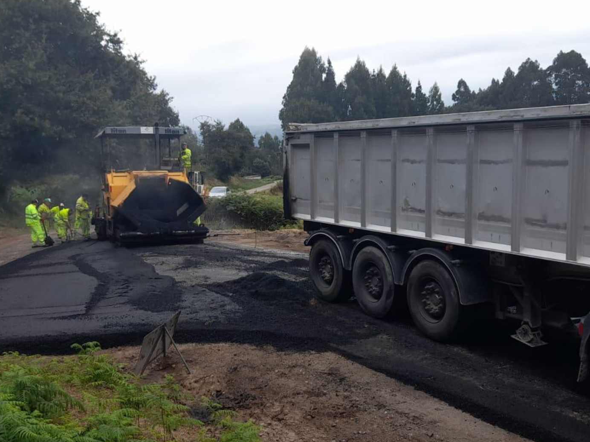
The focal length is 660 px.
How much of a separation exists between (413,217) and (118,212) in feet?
32.5

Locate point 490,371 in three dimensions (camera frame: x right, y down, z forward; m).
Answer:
(2.01, 1.55, 6.75)

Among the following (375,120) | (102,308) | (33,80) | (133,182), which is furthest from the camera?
(33,80)

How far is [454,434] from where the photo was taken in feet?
17.5

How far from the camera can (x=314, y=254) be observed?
1035 cm

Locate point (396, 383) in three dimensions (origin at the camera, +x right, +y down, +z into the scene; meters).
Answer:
(1.01, 1.62, 6.55)

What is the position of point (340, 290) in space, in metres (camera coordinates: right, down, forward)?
(0.68, 1.03, 9.79)

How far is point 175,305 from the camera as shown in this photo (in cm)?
995

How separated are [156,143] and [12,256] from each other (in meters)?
4.75

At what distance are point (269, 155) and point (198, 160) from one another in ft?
41.4

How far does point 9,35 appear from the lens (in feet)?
96.6

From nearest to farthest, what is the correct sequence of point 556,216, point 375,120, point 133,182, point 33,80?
point 556,216, point 375,120, point 133,182, point 33,80

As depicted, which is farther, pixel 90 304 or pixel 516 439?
pixel 90 304

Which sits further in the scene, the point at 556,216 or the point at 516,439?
the point at 556,216

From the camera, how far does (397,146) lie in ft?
27.3

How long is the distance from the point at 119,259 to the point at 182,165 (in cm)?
381

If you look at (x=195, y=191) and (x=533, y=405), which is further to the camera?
(x=195, y=191)

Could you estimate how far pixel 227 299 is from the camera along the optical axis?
1026cm

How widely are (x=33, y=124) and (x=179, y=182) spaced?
1401cm

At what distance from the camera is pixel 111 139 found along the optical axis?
17971 mm

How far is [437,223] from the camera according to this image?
7781 millimetres

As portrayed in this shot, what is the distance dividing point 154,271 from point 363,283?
516 centimetres

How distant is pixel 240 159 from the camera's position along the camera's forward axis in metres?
45.5
